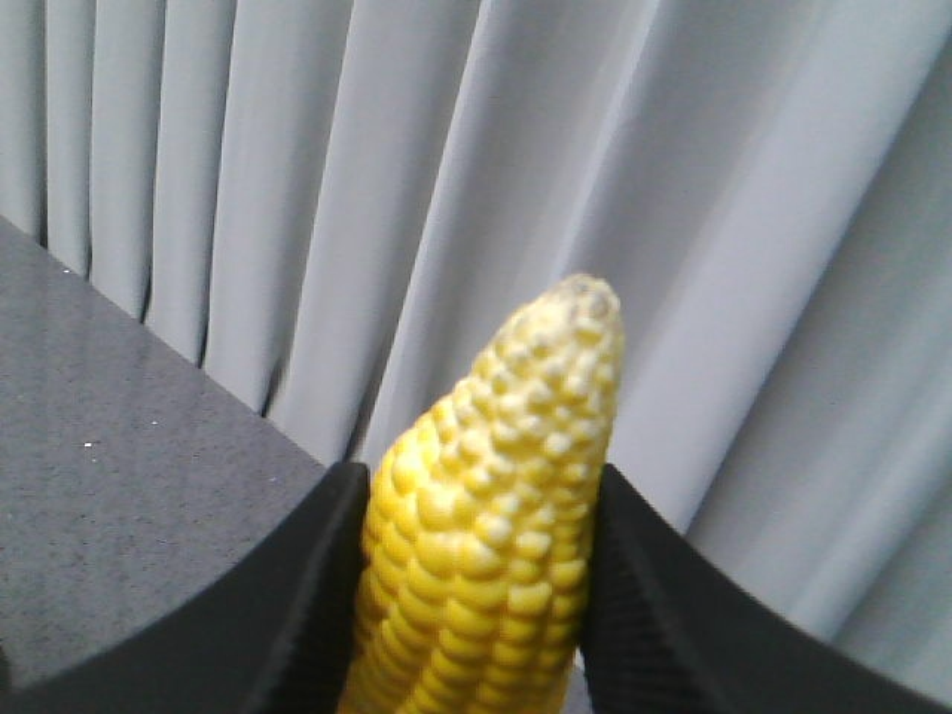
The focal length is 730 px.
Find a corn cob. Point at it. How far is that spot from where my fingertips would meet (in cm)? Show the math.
Where the fingertips would meet: pixel (476, 516), depth ~ 12.0 cm
Corn cob: pixel (478, 536), depth ~ 9.3 cm
Ahead = object depth - fingertip depth = 9.3 - 12.0 = -2.7 cm
Right of the fingertips ~ 0.0 cm
Down from the fingertips ~ -0.4 cm
Straight-line distance = sqrt(ahead**2 + right**2 + down**2) = sqrt((-2.7)**2 + 0.0**2 + (-0.4)**2) = 2.7 cm
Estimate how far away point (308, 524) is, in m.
0.093
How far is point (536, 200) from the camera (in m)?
0.602
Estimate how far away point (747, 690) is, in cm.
6.0
